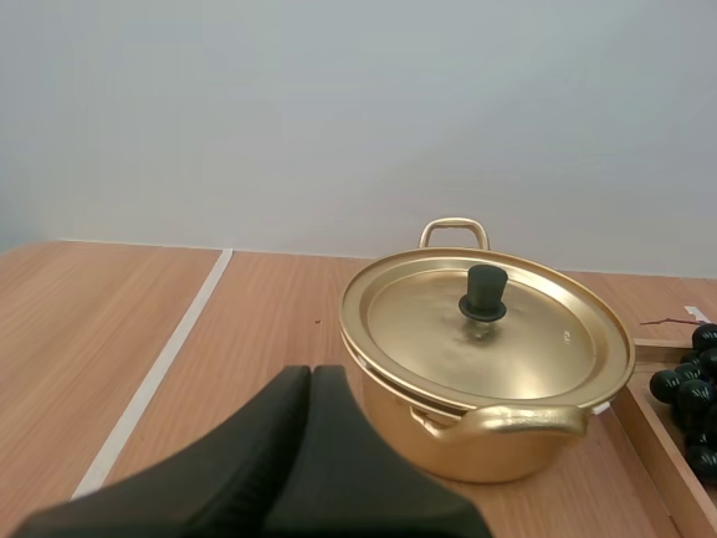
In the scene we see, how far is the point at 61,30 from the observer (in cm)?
41.3

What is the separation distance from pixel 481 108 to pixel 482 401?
0.29 meters

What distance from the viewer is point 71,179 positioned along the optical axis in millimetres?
483

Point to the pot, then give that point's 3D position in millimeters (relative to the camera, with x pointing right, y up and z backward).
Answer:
(486, 428), at (58, -72, -216)

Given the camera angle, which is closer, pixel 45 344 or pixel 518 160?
pixel 45 344

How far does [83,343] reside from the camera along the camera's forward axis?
36.8 cm

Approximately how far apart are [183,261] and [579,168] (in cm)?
39.3

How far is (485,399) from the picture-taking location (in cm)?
22.8

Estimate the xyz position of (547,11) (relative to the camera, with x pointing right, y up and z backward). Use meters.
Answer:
(0.152, 0.207, -0.384)

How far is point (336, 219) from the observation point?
19.23 inches

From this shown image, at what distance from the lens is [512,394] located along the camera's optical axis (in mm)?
235

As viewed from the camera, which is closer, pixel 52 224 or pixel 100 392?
pixel 100 392

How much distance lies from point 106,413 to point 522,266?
29.6cm

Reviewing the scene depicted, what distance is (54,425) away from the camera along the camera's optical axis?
296mm

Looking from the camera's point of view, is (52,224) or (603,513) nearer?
(603,513)

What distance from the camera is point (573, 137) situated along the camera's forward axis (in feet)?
1.42

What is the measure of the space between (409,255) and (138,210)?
30.2 centimetres

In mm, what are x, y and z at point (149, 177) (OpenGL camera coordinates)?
(-204, 90, -477)
